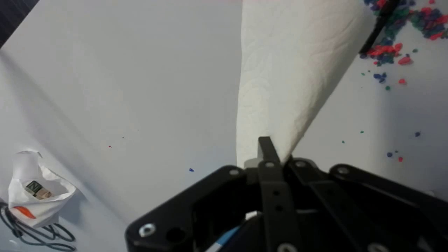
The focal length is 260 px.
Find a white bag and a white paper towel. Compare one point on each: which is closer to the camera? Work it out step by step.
White bag: pixel (36, 211), depth ≈ 71.7 cm
White paper towel: pixel (303, 35), depth ≈ 14.1 cm
Compare the depths: 14.1 < 71.7
Answer: white paper towel
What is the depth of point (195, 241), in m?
0.096
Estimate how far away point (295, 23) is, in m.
0.144
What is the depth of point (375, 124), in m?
0.326
